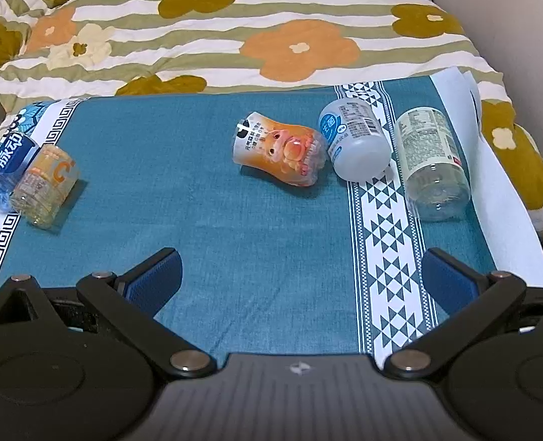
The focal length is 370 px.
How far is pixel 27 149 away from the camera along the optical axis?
396 mm

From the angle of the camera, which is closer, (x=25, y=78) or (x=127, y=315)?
(x=127, y=315)

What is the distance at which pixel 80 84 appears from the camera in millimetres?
869

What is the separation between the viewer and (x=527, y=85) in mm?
794

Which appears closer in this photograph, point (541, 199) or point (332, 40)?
point (541, 199)

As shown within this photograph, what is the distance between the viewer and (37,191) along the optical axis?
0.349 meters

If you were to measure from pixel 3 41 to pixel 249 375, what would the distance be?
60.37 inches

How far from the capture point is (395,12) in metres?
0.943

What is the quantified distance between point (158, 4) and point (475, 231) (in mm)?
1175

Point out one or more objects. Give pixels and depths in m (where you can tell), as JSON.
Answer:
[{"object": "white-blue cup", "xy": [354, 139], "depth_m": 0.348}, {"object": "teal cloth", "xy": [202, 205], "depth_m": 0.391}, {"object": "orange-label clear cup", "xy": [47, 186]}, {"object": "blue-label cup", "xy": [8, 167], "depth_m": 0.369}, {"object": "orange cartoon cup", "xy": [281, 149], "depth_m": 0.355}, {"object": "clear white-label cup", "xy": [431, 160]}]

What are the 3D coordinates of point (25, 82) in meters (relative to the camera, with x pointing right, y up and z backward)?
(-0.759, 0.382, -0.904)

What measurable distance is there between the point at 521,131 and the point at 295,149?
1.624ft

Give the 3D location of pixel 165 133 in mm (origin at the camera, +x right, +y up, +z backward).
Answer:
(-137, 108, -458)

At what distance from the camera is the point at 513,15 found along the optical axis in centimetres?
77.3

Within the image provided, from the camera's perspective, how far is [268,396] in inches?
2.11

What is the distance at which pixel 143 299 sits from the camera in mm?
106

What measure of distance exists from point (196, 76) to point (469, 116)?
652 millimetres

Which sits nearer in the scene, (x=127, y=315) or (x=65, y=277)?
(x=127, y=315)
